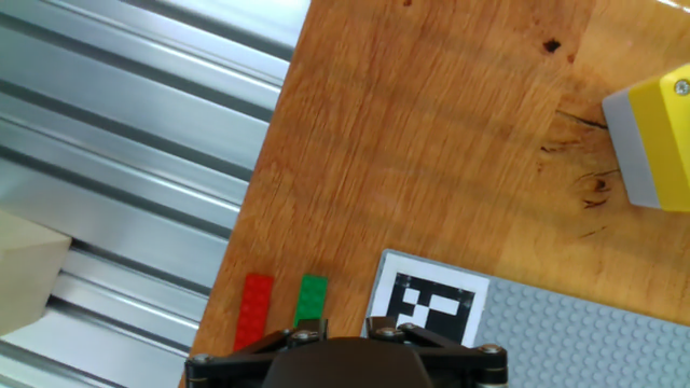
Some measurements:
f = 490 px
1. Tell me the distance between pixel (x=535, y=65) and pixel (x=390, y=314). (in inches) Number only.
7.0
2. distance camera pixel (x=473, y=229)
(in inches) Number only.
12.0
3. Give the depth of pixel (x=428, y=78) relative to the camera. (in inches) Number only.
11.8
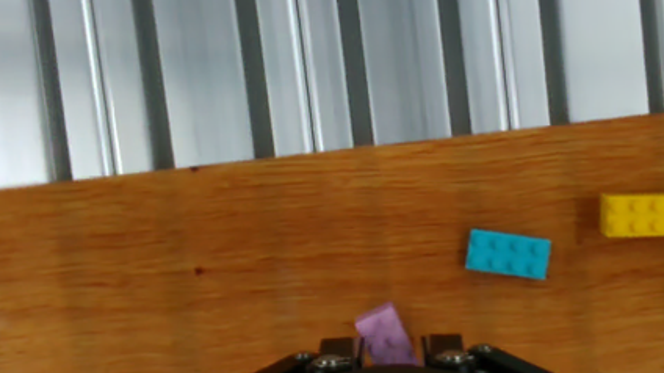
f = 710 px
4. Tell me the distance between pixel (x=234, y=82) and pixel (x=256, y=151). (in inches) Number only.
1.1
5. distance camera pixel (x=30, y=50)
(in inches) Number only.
11.5
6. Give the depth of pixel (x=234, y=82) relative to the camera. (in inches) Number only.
11.3
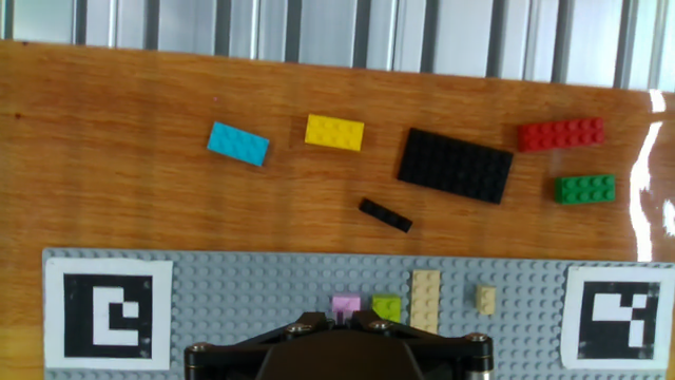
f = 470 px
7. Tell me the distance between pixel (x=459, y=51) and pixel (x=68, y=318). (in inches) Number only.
10.9
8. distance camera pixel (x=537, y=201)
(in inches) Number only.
11.3
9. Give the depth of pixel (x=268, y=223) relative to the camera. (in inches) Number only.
11.1
